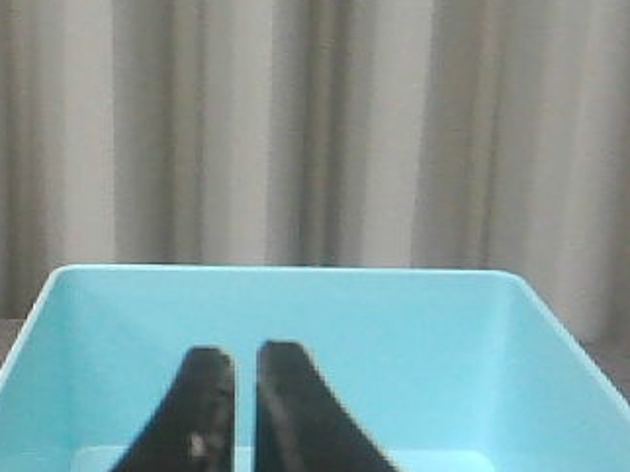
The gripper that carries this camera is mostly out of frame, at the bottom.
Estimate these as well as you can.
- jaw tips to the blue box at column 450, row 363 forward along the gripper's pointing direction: 339 mm
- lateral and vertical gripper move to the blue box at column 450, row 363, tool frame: 114 mm right and 190 mm down
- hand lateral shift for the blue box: 114 mm right
